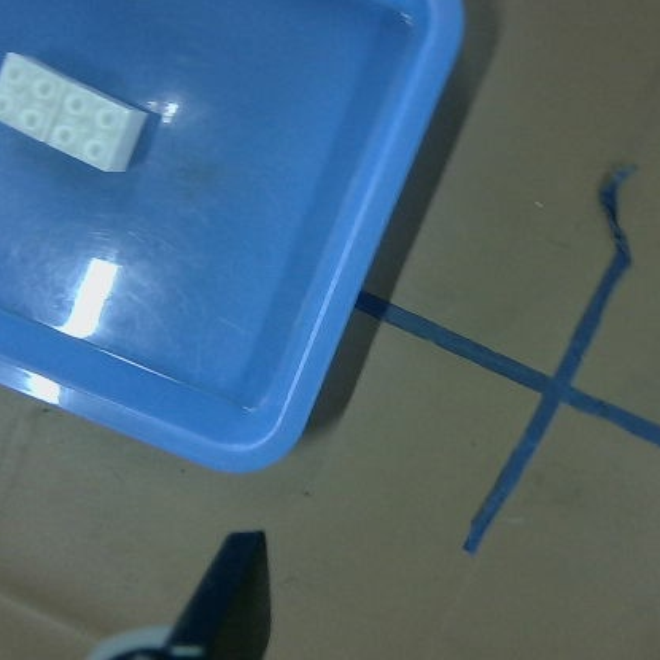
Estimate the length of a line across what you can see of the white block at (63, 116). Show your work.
True size ≈ 3.3 cm
Edge pixels: (50, 144), (79, 83)
Apparent size = sqrt((79 - 50)^2 + (144 - 83)^2) = 68 px
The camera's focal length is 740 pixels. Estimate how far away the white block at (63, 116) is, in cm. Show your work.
Depth = focal length * true size / apparent size = 740 * 3.3 / 68 = 35.9 cm
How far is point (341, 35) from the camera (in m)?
0.358
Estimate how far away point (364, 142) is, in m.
0.365
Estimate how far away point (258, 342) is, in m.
0.384
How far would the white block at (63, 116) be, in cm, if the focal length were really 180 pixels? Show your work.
Depth = focal length * true size / apparent size = 180 * 3.3 / 68 = 8.7 cm
